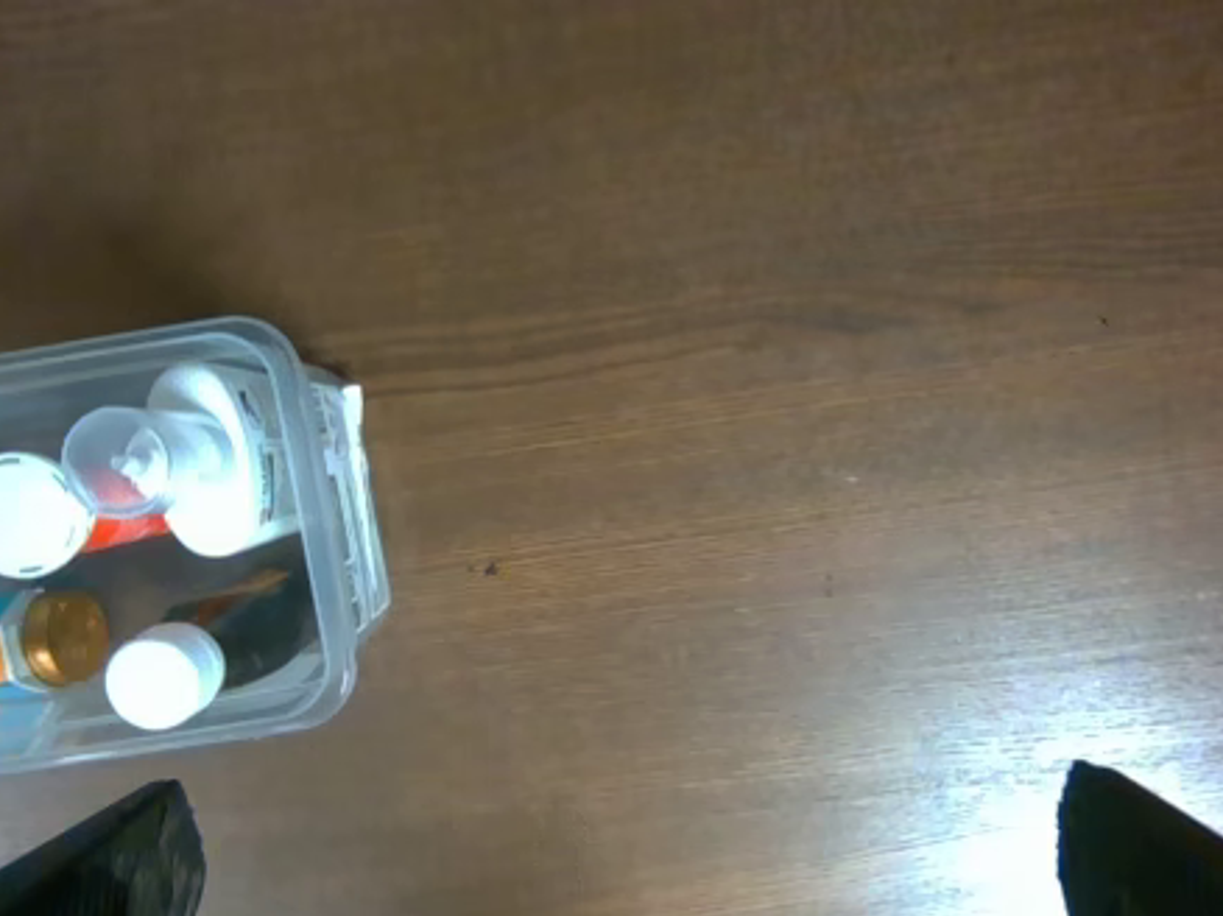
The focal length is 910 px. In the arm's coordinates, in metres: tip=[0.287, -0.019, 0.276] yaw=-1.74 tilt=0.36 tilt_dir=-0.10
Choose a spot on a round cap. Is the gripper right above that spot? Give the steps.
Round cap: pixel (26, 518)
Spot straight below the gripper: (613, 533)
Offset right in the image ≈ -0.158 m
Offset up in the image ≈ 0.019 m
Image right, in the arm's axes = (cos(yaw), sin(yaw)) = (cos(-1.74), sin(-1.74)) = (-0.168, -0.986)
Image up, in the arm's axes = (-sin(yaw), cos(yaw)) = (0.986, -0.168)
Move = offset right · image right + offset up · image up = -0.158 · (-0.168, -0.986) + 0.019 · (0.986, -0.168) = (0.045, 0.153) m
New position = tip + move = (0.287, -0.019) + (0.045, 0.153) = (0.332, 0.134) m
Length of the move = √(0.045² + 0.153²) = 0.159 m
Lined up (within 0.02 m)? 0.159 ≥ 0.02, so no
